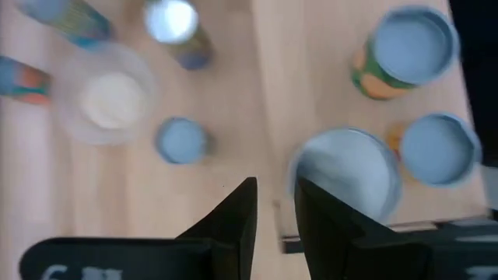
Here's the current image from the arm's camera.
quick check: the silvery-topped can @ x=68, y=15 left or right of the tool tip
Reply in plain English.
Relative to my fingers, the silvery-topped can @ x=68, y=15 is on my left.
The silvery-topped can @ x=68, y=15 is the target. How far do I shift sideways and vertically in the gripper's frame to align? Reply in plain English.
The in-plane displacement from the gripper axis to the silvery-topped can @ x=68, y=15 amounts to 271mm to the left and 105mm up.
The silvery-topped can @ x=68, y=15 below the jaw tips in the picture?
No.
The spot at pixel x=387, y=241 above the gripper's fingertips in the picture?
No.
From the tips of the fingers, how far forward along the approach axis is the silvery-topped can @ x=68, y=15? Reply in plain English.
The remaining forward travel before the fingers are even with the silvery-topped can @ x=68, y=15 is 296mm.
